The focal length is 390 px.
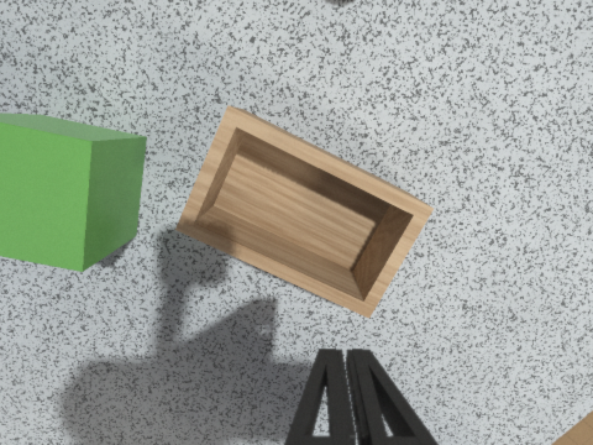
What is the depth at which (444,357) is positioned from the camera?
8.90 inches

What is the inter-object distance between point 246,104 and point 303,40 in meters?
0.041

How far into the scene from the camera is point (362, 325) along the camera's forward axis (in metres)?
0.222

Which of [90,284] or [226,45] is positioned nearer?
[226,45]

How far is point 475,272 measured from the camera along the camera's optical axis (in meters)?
0.213

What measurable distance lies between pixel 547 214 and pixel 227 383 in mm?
204

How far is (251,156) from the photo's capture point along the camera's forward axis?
0.196 meters

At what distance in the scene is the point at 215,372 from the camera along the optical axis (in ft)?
0.757

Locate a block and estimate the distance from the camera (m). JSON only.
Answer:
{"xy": [41, 187], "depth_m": 0.150}

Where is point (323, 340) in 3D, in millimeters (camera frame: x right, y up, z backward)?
(16, -69, -224)

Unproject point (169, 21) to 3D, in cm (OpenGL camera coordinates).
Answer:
(-6.0, 9.5, -18.4)

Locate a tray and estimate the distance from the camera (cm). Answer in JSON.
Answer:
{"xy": [302, 213], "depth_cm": 20.3}

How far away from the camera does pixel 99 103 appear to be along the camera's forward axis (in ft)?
0.636

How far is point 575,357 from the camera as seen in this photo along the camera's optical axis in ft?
0.737

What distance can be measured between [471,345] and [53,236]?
220mm

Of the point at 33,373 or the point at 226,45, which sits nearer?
the point at 226,45

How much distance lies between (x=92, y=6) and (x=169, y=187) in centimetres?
9.1

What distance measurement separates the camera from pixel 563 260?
210mm
